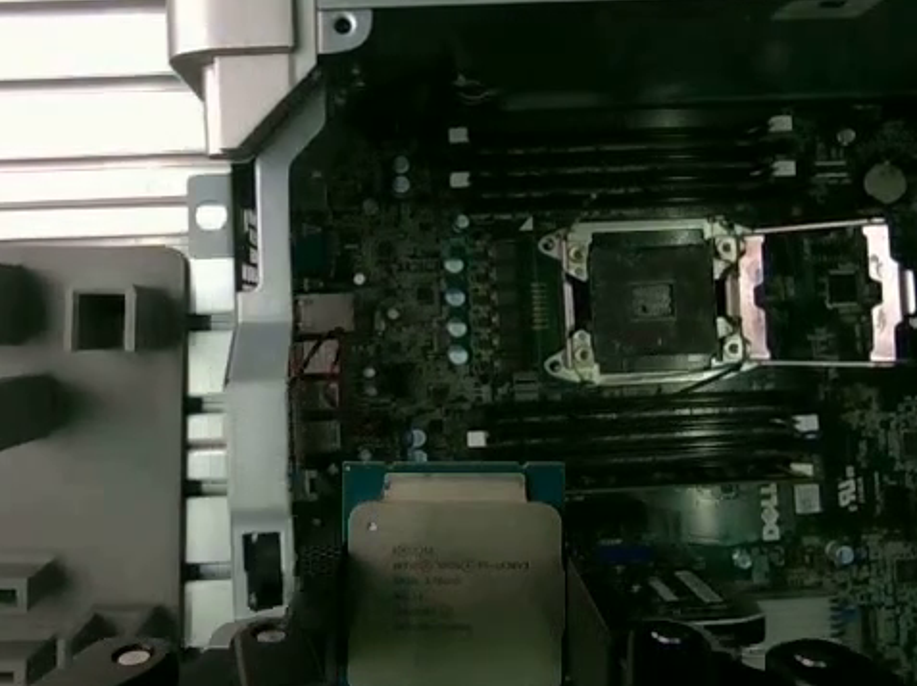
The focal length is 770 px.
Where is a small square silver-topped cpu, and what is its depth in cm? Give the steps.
Pixel: (456, 581)
Endpoints: (354, 602), (562, 602)
Size in pixels = 562 − 354 = 208 px
Actual size ≈ 4.1 cm
Depth = focal length × actual size / size in pixels = 770 × 4.1 / 208 = 15.2 cm
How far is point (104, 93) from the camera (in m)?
0.376
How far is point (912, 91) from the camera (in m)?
0.355
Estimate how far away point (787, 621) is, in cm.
34.1
